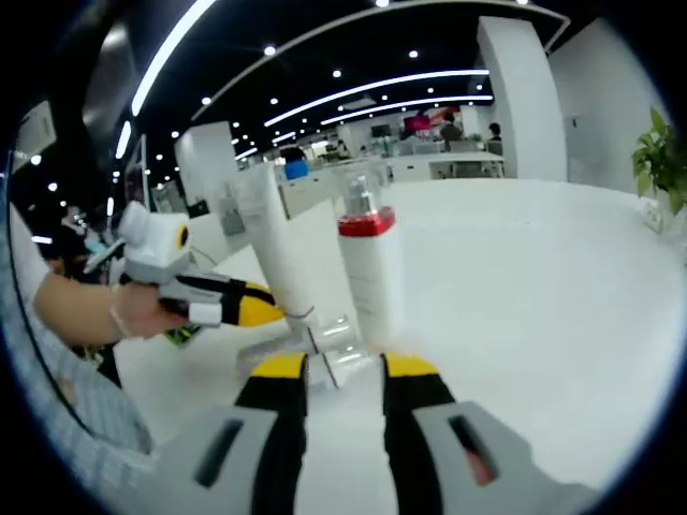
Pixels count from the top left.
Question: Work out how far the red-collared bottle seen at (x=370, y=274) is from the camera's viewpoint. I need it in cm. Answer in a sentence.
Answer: The red-collared bottle seen at (x=370, y=274) lies at roughly 16.8cm from the camera.

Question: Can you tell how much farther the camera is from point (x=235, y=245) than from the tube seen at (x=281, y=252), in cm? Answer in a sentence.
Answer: How much farther point (x=235, y=245) is than the tube seen at (x=281, y=252) from the camera: 296.5cm.

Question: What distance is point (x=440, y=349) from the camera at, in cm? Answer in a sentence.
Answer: The camera is separated from point (x=440, y=349) by 18.7cm.

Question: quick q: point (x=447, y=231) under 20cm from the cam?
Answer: no

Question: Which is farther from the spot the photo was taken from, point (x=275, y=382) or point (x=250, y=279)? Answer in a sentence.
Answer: Of point (x=275, y=382) and point (x=250, y=279), the camera is farther from point (x=250, y=279).

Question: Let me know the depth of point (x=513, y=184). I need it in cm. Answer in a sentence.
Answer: The camera is separated from point (x=513, y=184) by 67.4cm.

